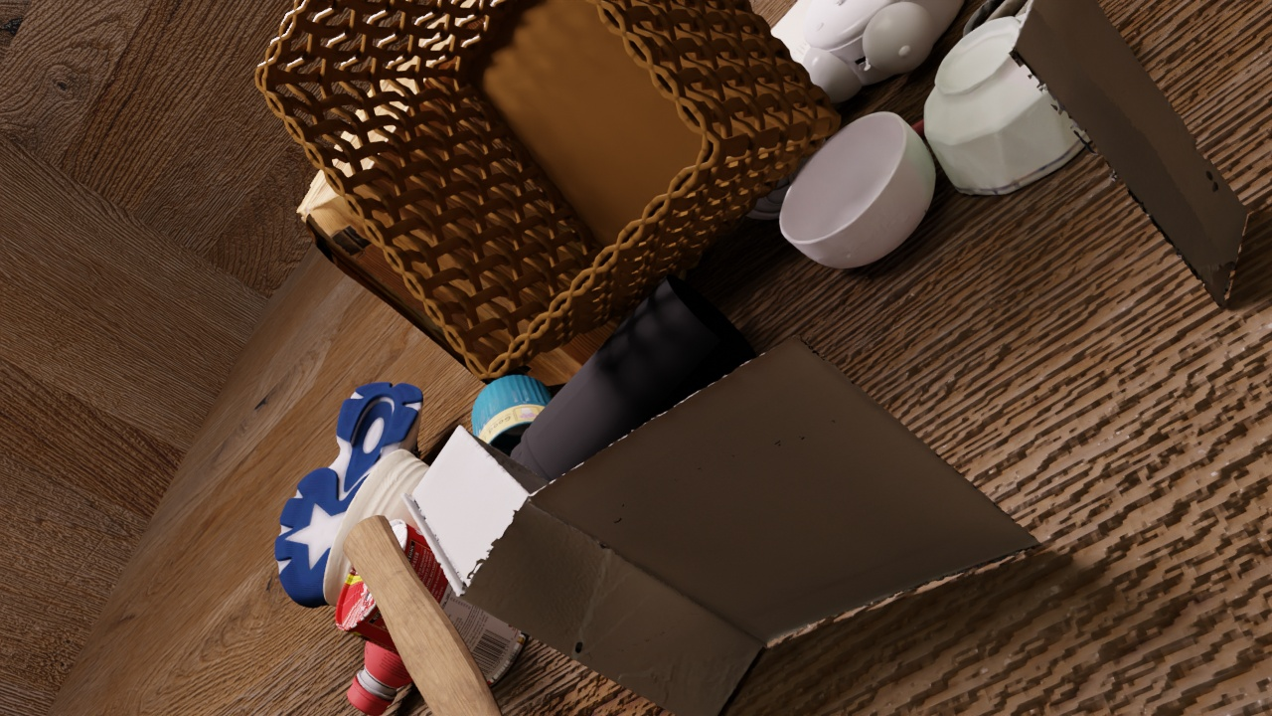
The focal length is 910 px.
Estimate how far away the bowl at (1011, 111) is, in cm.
54.4
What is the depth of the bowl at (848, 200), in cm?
60.0
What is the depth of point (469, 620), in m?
0.64
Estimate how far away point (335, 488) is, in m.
0.91
